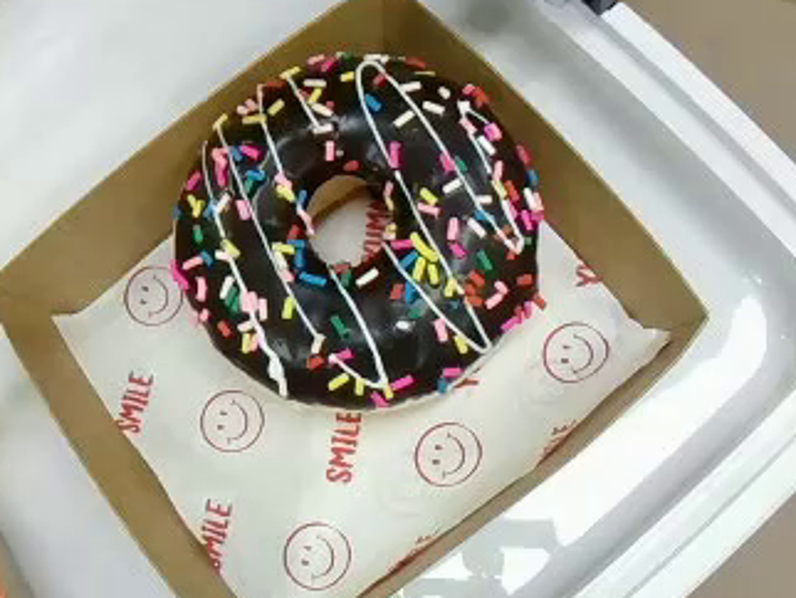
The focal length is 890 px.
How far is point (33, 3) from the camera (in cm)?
27.9
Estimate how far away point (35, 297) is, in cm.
24.3
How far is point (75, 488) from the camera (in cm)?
25.2
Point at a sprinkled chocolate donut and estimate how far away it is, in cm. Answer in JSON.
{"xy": [384, 329], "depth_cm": 21.0}
